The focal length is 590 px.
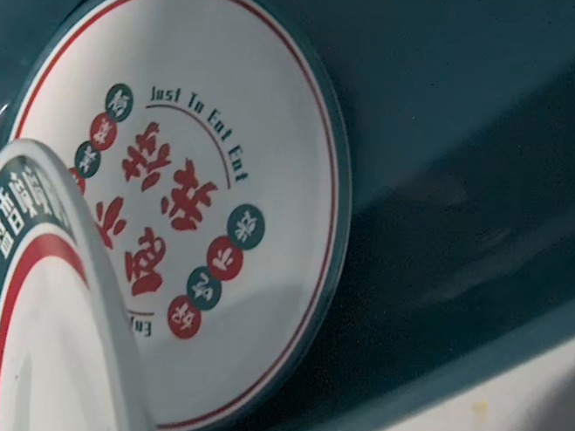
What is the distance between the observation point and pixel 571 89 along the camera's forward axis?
0.228 meters

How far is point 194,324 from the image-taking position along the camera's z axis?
0.263 metres

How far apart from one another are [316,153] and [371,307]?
0.199ft

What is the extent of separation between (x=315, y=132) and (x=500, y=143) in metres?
0.065

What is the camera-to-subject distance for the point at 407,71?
24.9 centimetres

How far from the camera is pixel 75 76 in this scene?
0.289 m

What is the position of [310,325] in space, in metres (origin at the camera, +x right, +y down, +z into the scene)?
(0.006, 0.039, 0.227)

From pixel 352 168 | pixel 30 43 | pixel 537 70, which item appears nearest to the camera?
pixel 537 70

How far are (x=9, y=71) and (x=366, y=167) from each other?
205mm

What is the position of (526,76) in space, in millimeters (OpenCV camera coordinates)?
(81, -46, 233)

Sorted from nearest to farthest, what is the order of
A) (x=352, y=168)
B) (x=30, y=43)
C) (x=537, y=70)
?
(x=537, y=70), (x=352, y=168), (x=30, y=43)

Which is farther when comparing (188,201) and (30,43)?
(30,43)

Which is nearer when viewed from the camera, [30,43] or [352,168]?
[352,168]

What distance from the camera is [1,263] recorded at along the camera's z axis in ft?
0.562

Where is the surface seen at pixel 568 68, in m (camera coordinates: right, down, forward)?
(0.092, -0.047, 0.229)

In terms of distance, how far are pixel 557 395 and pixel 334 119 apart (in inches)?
4.57

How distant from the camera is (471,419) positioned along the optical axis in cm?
23.3

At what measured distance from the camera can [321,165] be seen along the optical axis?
232mm

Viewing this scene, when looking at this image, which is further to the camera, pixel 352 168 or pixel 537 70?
pixel 352 168

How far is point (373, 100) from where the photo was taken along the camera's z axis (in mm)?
253

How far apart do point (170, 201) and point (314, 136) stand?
7.9 cm

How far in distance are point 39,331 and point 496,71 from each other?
18.3 centimetres

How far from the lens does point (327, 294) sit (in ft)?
0.746
